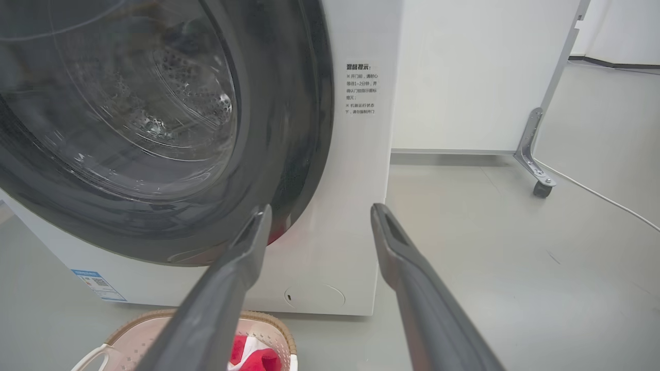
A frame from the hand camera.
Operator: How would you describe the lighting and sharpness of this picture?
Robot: The scene is brightly lit, and the picture looks slightly hazy and soft.
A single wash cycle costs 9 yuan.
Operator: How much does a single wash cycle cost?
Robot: A single wash cycle costs 9 yuan.
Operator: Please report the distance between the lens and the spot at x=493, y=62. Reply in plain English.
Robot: By my estimate, the spot at x=493, y=62 is 803 mm from the camera.
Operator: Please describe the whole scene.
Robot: A front-loading washing machine stands on a smooth gray floor, with a basket holding red and white cloth in front of it. Two gripper fingers reach in from the bottom of the view. To the right there is a white panel on a metal foot with a wheel, and a thin cable runs along the floor.
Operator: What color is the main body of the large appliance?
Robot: The main body of the appliance is white.
